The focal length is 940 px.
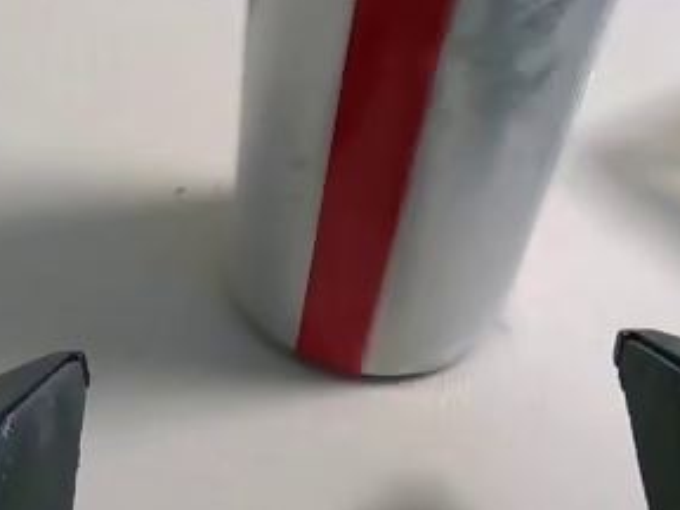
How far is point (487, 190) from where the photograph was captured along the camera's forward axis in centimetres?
13.0

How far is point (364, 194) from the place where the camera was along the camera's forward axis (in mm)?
129

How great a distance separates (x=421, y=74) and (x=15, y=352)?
7.7cm

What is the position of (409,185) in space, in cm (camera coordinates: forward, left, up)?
(12.7, -0.9, 0.9)

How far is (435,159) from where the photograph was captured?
12.4 cm

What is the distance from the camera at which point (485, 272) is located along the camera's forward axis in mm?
143

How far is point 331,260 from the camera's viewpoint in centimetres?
13.9

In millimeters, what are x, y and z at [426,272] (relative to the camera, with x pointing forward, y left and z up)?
(138, -12, -3)

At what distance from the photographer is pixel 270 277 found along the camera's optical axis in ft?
0.48

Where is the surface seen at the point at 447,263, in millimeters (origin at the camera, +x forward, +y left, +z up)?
(138, -16, -1)

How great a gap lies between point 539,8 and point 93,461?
0.282 ft

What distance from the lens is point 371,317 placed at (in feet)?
0.47

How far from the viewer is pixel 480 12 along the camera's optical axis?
0.11m

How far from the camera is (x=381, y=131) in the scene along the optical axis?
0.400 feet
